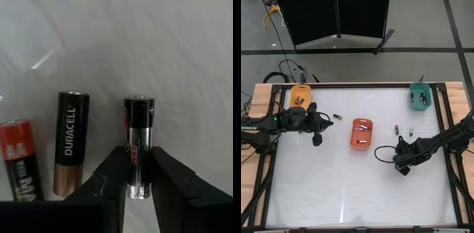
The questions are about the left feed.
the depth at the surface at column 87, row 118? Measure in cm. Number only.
10.0
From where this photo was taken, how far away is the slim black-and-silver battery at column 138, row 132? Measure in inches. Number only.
3.6
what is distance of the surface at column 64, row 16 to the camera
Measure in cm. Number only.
9.7
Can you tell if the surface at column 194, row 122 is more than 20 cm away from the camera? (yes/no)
no
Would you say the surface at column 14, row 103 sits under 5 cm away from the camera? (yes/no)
no
